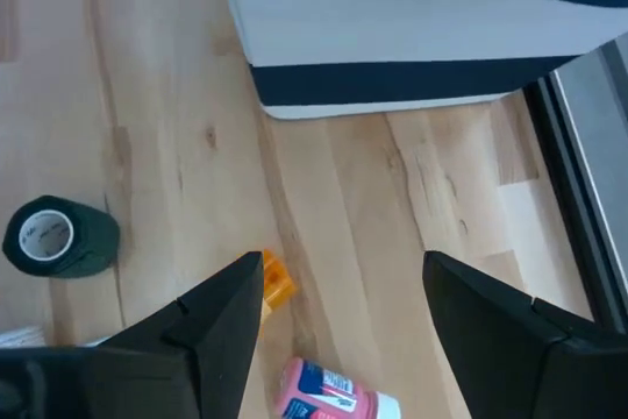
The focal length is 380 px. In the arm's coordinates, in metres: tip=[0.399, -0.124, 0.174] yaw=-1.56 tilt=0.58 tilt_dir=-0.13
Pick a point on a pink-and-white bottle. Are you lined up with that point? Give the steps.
Pink-and-white bottle: at (332, 395)
Where the gripper would land: (311, 285)
Error right in the picture ≈ 0.010 m
Error up in the picture ≈ -0.069 m
Picture right, in the arm's axes = (cos(yaw), sin(yaw)) = (cos(-1.56), sin(-1.56)) = (0.011, -1.000)
Picture up, in the arm's axes = (-sin(yaw), cos(yaw)) = (1.000, 0.011)
Move = error right × picture right + error up × picture up = 0.010 × (0.011, -1.000) + (-0.069) × (1.000, 0.011) = (-0.069, -0.011) m
Target = tip + move = (0.399, -0.124) + (-0.069, -0.011) = (0.330, -0.135) m
Distance to move = √((-0.069)² + (-0.011)²) = 0.070 m
Lined up (within 0.02 m)? 0.070 ≥ 0.02, so no
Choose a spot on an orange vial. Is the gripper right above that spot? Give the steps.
Orange vial: at (277, 279)
Where the gripper would land: (311, 285)
Error right in the picture ≈ -0.026 m
Error up in the picture ≈ 0.003 m
Picture right, in the arm's axes = (cos(yaw), sin(yaw)) = (cos(-1.56), sin(-1.56)) = (0.011, -1.000)
Picture up, in the arm's axes = (-sin(yaw), cos(yaw)) = (1.000, 0.011)
Move = error right × picture right + error up × picture up = -0.026 × (0.011, -1.000) + 0.003 × (1.000, 0.011) = (0.003, 0.026) m
Target = tip + move = (0.399, -0.124) + (0.003, 0.026) = (0.402, -0.098) m
Distance to move = √(0.003² + 0.026²) = 0.026 m
Lined up (within 0.02 m)? 0.026 ≥ 0.02, so no
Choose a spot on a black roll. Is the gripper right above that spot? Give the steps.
Black roll: at (58, 238)
Where the gripper would land: (311, 285)
Error right in the picture ≈ -0.162 m
Error up in the picture ≈ 0.028 m
Picture right, in the arm's axes = (cos(yaw), sin(yaw)) = (cos(-1.56), sin(-1.56)) = (0.011, -1.000)
Picture up, in the arm's axes = (-sin(yaw), cos(yaw)) = (1.000, 0.011)
Move = error right × picture right + error up × picture up = -0.162 × (0.011, -1.000) + 0.028 × (1.000, 0.011) = (0.026, 0.162) m
Target = tip + move = (0.399, -0.124) + (0.026, 0.162) = (0.425, 0.038) m
Distance to move = √(0.026² + 0.162²) = 0.164 m
Lined up (within 0.02 m)? 0.164 ≥ 0.02, so no
